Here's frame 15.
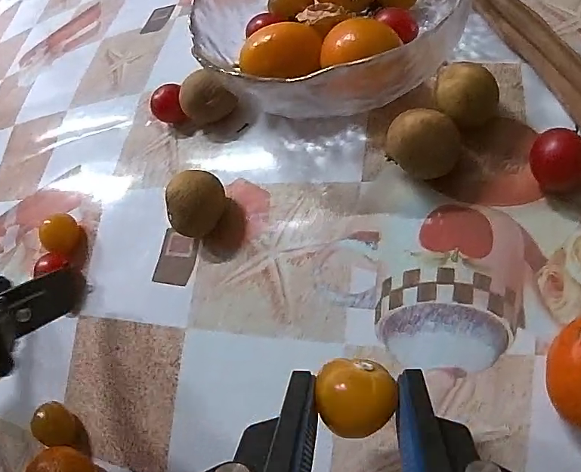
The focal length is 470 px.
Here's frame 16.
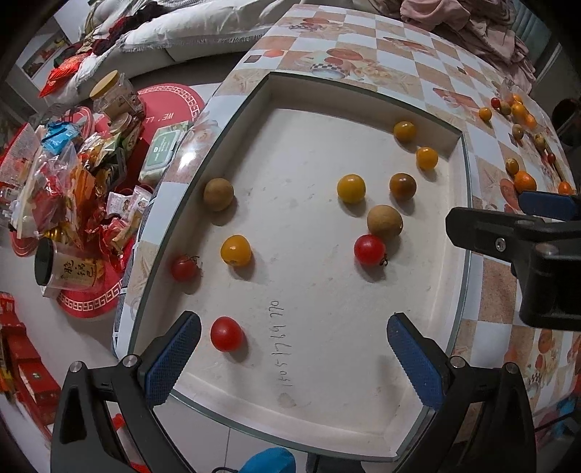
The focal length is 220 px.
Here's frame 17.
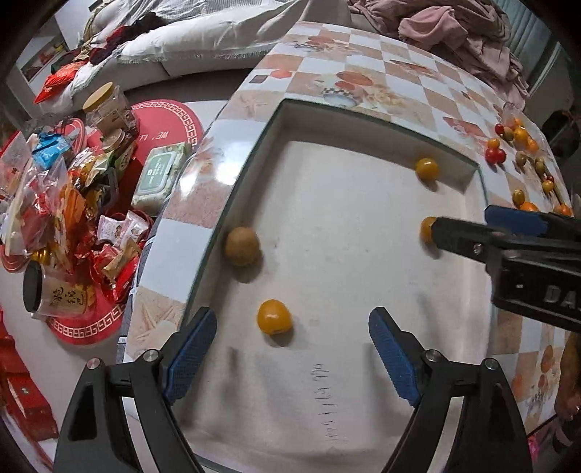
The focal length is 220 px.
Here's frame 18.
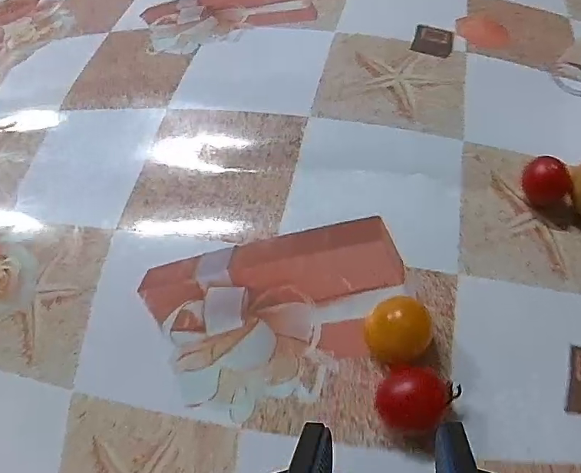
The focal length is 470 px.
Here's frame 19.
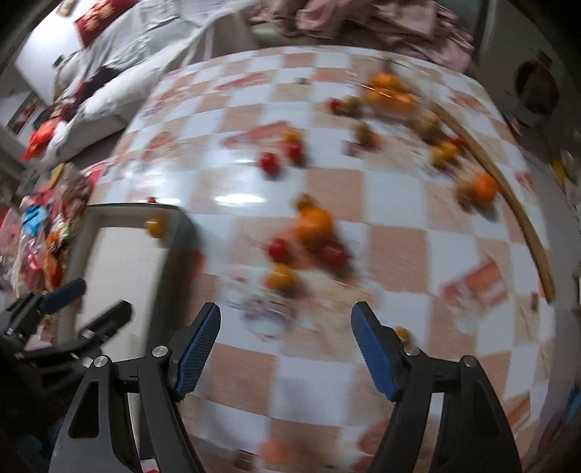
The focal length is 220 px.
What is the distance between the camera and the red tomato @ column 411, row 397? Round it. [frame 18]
13 cm.
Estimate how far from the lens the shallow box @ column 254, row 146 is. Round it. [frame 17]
15 cm.
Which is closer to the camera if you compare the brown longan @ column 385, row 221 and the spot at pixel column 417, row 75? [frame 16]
The brown longan @ column 385, row 221.
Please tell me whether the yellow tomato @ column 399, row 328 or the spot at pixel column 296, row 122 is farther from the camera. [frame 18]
The spot at pixel column 296, row 122.
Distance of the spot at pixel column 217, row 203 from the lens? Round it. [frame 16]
16 cm.
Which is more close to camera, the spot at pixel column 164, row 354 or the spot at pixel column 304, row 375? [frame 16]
The spot at pixel column 164, row 354.
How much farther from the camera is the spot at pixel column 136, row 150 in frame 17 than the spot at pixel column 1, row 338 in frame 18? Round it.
29 cm.
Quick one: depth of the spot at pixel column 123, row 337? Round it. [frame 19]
19 cm.
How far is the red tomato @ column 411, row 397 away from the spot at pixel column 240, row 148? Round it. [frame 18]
12 cm.
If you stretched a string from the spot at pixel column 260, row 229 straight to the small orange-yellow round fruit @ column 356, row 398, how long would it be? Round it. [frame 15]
10 cm.
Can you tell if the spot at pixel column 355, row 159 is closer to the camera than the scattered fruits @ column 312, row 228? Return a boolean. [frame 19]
False
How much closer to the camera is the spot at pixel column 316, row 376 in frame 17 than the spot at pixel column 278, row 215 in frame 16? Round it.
4 cm.
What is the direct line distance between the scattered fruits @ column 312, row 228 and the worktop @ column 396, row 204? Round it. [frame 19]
10 cm.
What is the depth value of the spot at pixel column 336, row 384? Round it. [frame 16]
14 cm.
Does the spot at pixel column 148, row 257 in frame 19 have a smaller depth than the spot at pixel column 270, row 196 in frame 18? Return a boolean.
False
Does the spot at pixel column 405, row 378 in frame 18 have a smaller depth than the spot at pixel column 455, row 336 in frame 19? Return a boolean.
True
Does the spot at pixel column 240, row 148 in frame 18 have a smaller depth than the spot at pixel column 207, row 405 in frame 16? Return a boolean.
False
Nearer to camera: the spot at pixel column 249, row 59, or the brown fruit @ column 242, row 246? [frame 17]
The brown fruit @ column 242, row 246.
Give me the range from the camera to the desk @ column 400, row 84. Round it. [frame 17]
24 cm.
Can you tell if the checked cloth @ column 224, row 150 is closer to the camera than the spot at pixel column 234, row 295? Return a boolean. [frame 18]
False
